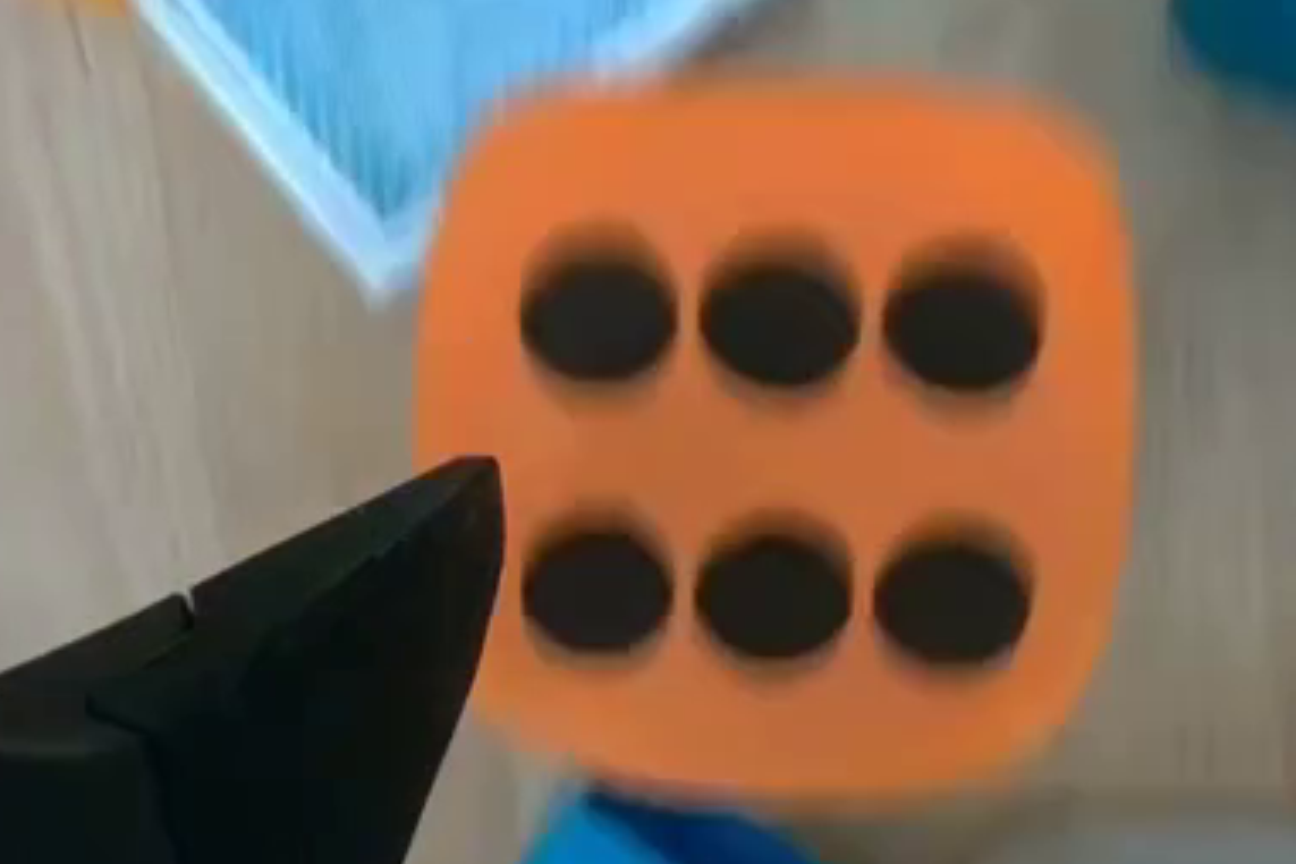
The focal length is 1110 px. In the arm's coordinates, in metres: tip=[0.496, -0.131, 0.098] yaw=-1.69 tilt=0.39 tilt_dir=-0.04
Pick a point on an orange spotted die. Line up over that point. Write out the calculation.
Orange spotted die: at (780, 358)
Going straight down, the gripper lands at: (900, 487)
Gap right in the picture ≈ -0.013 m
Gap up in the picture ≈ 0.014 m
Picture right, in the arm's axes = (cos(yaw), sin(yaw)) = (cos(-1.69), sin(-1.69)) = (-0.119, -0.993)
Picture up, in the arm's axes = (-sin(yaw), cos(yaw)) = (0.993, -0.119)
Move = gap right × picture right + gap up × picture up = -0.013 × (-0.119, -0.993) + 0.014 × (0.993, -0.119) = (0.015, 0.011) m
Goal = tip + move = (0.496, -0.131) + (0.015, 0.011) = (0.511, -0.120) m
Length of the move = √(0.015² + 0.011²) = 0.019 m
Already lined up (within 0.02 m)? 0.019 < 0.02, so yes
